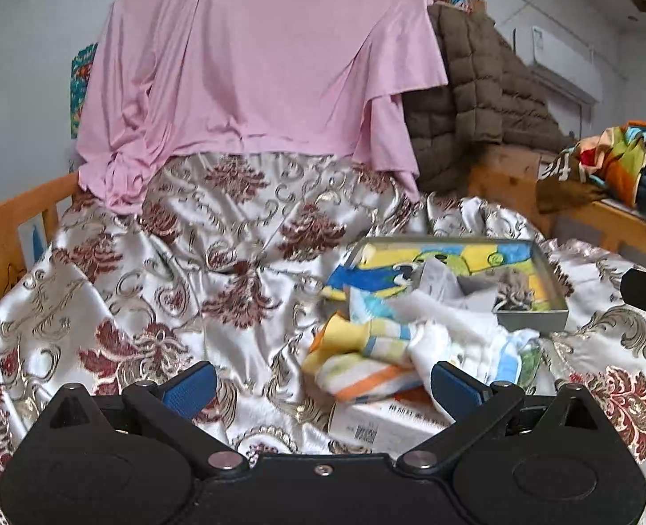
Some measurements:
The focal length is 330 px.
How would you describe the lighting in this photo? The scene is brightly and fairly evenly lit, with a sheen on the satin fabric.
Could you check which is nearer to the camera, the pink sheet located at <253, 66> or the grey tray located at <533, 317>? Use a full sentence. Looking at the pink sheet located at <253, 66> and the grey tray located at <533, 317>, the camera sits closer to the grey tray.
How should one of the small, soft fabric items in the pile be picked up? Pinch a loose fold gently.
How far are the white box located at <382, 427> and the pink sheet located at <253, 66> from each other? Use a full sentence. Between the white box located at <382, 427> and the pink sheet located at <253, 66>, the distance is 1.142 m.
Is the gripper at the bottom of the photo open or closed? The gripper is open, with a clear gap between its two blue-padded jaws.
